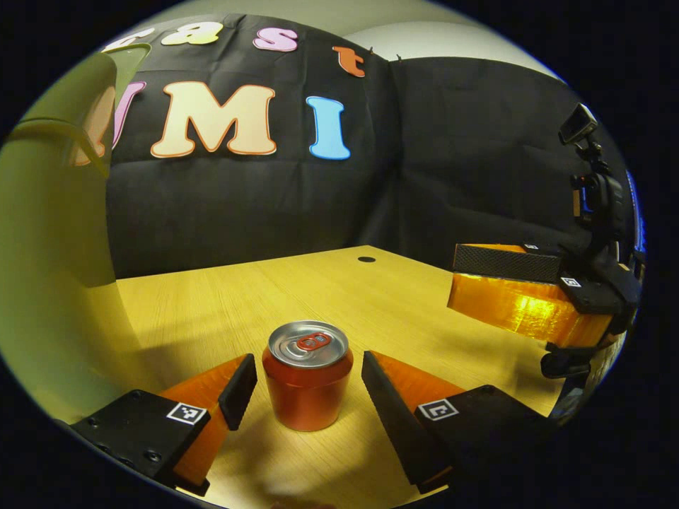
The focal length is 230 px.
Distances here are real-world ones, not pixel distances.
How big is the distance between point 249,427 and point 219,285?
1.217ft

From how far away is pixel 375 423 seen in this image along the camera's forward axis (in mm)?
150

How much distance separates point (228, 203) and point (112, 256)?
0.361 meters

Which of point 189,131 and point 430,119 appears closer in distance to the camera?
point 189,131

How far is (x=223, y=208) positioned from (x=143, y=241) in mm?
237

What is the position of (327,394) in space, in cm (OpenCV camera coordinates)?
(-0.4, 9.5, 11.1)

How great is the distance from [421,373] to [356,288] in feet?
1.273

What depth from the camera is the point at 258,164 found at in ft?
1.805

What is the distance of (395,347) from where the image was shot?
0.280 m

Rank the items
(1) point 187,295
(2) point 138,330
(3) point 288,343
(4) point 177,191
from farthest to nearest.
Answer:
(4) point 177,191 > (1) point 187,295 > (2) point 138,330 > (3) point 288,343

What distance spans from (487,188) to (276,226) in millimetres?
792

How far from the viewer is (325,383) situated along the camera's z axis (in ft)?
0.347

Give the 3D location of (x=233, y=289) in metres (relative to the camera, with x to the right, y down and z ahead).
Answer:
(-0.217, 0.083, 0.427)

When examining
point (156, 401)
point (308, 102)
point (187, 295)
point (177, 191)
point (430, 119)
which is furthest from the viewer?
point (430, 119)

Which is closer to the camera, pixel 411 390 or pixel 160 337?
pixel 411 390

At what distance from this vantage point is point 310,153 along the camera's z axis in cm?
64.3

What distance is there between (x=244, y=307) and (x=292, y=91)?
0.723 meters

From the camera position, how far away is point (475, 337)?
0.978 ft

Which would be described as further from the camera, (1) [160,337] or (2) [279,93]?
(2) [279,93]

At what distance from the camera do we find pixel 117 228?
34.3 cm

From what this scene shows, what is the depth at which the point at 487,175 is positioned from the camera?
2.284ft

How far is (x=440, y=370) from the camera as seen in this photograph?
0.230 m

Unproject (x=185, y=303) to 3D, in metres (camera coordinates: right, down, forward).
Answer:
(-0.278, 0.103, 0.336)
